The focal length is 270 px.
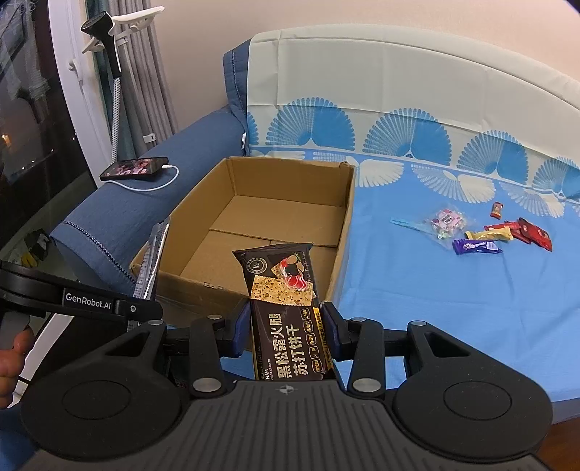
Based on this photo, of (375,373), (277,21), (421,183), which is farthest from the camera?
(277,21)

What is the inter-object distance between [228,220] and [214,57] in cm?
78.7

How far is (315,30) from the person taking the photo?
626 mm

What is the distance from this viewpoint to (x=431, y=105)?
0.634 m

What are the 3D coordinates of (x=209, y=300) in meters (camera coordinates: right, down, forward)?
(-0.098, 0.074, 0.329)

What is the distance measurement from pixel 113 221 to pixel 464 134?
0.916 meters

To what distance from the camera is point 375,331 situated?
86mm

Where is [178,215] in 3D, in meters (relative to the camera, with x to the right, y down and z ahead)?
(-0.191, -0.048, 0.450)

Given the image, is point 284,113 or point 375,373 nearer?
point 375,373

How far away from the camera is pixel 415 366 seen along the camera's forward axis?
0.233 ft

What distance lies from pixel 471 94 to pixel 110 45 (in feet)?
3.744

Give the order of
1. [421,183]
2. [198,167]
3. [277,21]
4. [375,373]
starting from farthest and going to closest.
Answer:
[277,21] > [421,183] > [198,167] > [375,373]

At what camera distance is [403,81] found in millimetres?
625

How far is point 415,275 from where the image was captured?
0.456 meters

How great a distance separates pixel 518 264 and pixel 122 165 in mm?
913

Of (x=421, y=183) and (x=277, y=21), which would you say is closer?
(x=421, y=183)

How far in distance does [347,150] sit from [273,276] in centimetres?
72.8

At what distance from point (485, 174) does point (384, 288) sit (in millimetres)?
588

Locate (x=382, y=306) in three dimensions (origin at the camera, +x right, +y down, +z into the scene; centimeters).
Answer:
(15.7, 10.5, 41.7)

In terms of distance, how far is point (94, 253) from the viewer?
36.9 cm

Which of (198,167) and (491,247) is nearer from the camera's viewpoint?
(491,247)

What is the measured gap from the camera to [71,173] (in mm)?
1020

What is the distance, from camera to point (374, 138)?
741mm
